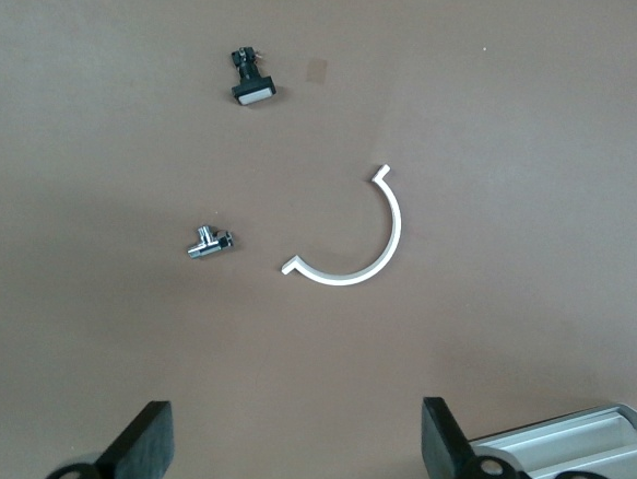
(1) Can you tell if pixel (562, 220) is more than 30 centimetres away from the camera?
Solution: yes
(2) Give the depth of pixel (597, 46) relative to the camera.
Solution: Roughly 53.5 centimetres.
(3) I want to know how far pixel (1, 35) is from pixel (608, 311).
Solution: Estimated: 87.6 centimetres.
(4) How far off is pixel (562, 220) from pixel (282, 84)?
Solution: 41.5 centimetres
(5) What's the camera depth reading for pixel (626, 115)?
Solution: 54.8 centimetres.
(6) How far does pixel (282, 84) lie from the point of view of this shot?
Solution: Roughly 53.9 centimetres.
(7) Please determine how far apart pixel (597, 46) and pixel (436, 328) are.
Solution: Best guess: 42.1 centimetres.
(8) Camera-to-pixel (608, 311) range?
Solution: Close to 58.9 centimetres.
